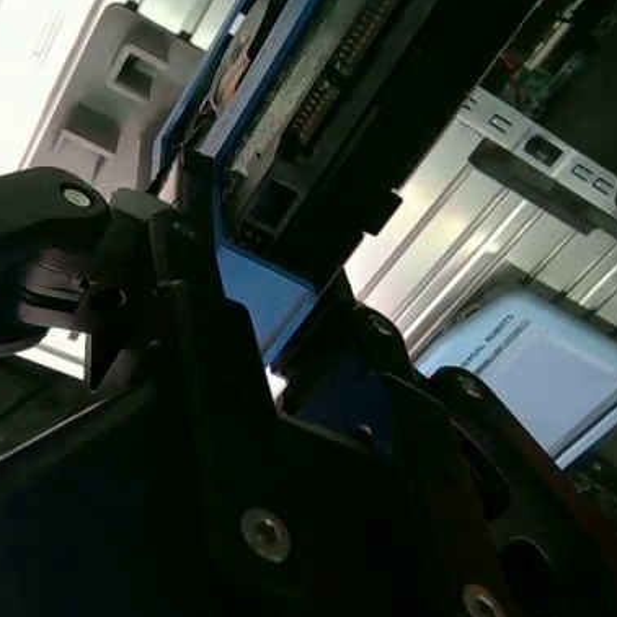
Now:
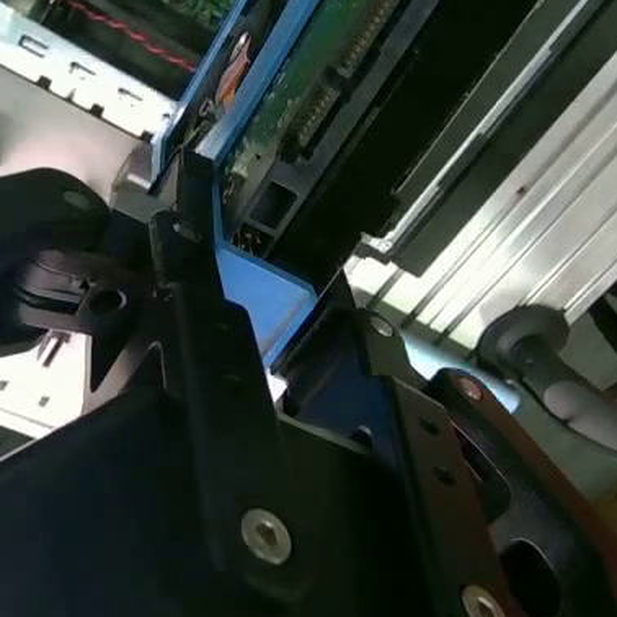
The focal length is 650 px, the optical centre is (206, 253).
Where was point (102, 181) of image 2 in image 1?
hidden
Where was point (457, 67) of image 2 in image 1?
moved
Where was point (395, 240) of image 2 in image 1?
out of view
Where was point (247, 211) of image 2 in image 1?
moved
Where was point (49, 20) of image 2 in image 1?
out of view
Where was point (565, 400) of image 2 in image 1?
out of view
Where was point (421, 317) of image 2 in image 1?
[570, 295]
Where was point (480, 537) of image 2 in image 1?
on the gripper
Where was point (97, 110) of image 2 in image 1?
hidden
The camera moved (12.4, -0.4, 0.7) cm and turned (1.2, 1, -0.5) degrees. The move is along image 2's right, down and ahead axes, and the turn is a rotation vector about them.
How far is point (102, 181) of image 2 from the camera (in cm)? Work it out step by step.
In image 1: hidden, so can't triangulate
Depth by eye ≈ 47.4 cm
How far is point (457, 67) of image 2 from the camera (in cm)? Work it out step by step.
In image 1: it moved, so can't triangulate
Depth by eye ≈ 11.8 cm
